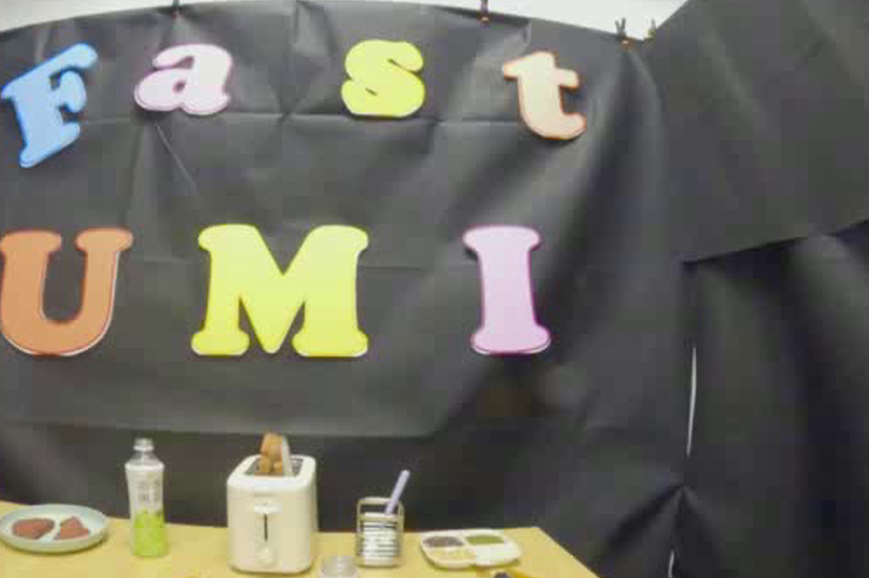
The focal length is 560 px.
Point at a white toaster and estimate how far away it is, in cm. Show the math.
Location: (272, 500)
Edge pixels: (227, 514), (315, 514)
Size in pixels = 315 - 227 = 88 px
Real size ~ 13.1 cm
Distance = focal length * real size / size in pixels = 560 * 13.1 / 88 = 83.4 cm
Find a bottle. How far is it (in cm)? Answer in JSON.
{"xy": [141, 471], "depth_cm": 81.5}
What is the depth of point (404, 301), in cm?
108.9
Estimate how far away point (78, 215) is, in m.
1.077
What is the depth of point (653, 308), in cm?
106.2
